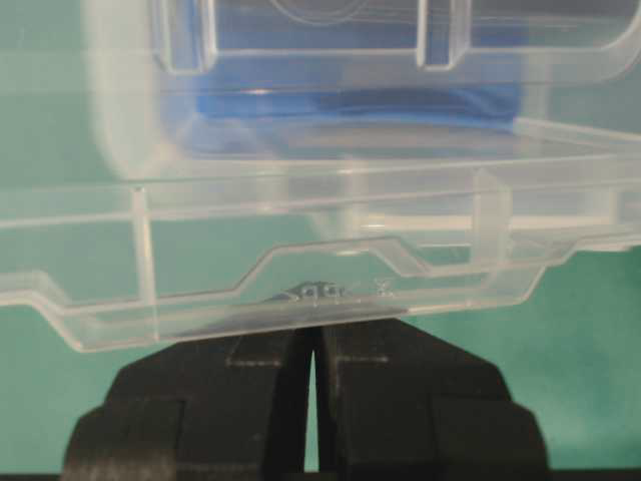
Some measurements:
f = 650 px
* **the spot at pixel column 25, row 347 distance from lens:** 32 centimetres
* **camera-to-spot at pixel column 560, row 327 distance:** 38 centimetres
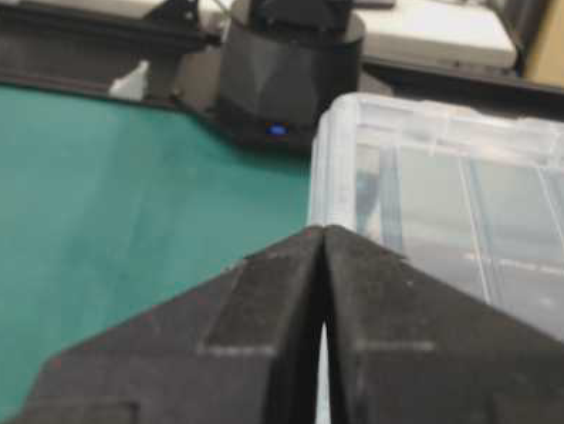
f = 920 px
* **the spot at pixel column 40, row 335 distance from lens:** 58 centimetres
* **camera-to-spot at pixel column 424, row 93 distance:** 103 centimetres
